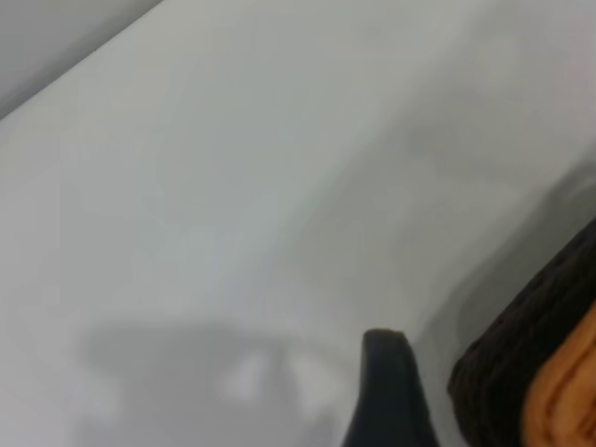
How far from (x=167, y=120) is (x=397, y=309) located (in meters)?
0.206

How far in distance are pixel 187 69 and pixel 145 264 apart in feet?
0.469

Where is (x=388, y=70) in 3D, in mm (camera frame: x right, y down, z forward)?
(66, -111, 507)

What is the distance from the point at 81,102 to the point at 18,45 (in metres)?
0.059

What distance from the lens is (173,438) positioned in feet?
1.478

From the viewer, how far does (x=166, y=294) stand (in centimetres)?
46.2

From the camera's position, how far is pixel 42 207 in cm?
46.8

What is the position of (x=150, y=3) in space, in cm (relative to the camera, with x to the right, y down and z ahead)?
(-11.3, -16.9, 53.4)

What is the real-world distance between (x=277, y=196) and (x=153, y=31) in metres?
0.151

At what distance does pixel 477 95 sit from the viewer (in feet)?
1.672

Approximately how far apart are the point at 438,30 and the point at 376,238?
0.542ft

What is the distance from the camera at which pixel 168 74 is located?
1.618 ft

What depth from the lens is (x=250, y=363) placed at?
464 millimetres

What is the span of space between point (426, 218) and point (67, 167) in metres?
0.250

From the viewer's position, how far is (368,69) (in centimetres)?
50.6

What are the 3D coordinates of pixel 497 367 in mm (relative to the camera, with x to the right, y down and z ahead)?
(111, 80, 393)

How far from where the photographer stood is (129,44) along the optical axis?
0.497m

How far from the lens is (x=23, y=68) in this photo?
50.2cm
